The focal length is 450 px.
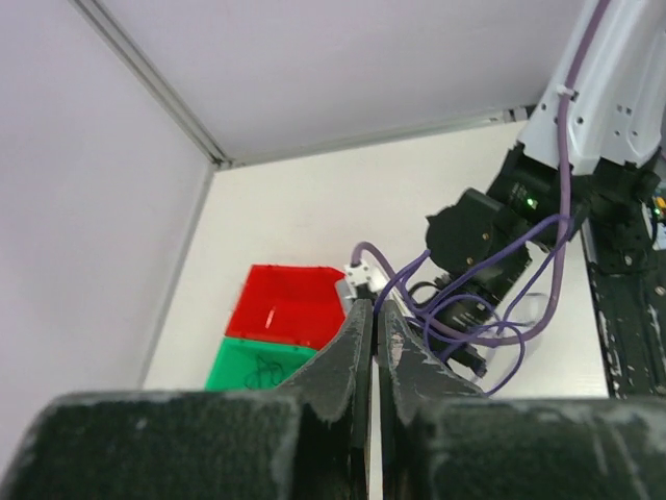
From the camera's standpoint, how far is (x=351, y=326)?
0.383 feet

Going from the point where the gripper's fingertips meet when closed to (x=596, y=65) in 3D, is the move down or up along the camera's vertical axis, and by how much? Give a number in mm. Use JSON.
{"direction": "up", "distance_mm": 164}

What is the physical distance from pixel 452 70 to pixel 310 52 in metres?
0.26

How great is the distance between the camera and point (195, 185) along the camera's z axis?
99.8 cm

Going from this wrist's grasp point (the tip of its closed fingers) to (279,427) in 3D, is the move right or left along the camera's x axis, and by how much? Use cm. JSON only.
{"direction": "left", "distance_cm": 1.8}

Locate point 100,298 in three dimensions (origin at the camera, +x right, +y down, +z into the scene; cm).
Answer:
(-36.9, 7.8, 76.1)

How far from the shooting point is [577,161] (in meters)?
0.35

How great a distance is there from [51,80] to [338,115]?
47.9 centimetres

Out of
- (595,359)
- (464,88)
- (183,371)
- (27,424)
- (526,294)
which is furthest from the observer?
(464,88)

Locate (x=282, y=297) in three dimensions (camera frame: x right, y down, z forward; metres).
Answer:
(-0.080, 0.078, 0.752)

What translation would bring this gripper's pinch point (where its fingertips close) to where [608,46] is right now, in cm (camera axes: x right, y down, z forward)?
(19.8, -17.7, 17.6)

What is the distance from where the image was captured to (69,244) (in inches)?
28.46

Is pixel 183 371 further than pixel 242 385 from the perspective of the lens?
Yes

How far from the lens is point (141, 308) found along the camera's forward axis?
83.0 centimetres

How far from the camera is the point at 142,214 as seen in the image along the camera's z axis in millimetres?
858

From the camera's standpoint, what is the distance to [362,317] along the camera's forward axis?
0.406 feet

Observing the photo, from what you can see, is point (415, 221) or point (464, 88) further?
point (464, 88)

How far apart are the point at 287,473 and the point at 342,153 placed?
0.88 m

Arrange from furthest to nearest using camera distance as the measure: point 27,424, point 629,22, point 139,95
1. point 139,95
2. point 27,424
3. point 629,22

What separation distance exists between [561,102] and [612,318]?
33.0 cm

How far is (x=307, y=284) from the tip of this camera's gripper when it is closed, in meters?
0.56

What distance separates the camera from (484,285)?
379 mm

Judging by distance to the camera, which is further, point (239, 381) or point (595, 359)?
point (239, 381)

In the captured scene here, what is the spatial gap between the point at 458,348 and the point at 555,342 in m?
0.24

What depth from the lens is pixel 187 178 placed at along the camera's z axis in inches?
38.70

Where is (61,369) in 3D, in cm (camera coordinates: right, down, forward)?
(-38.8, 17.2, 68.9)

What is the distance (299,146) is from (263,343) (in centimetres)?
51.8
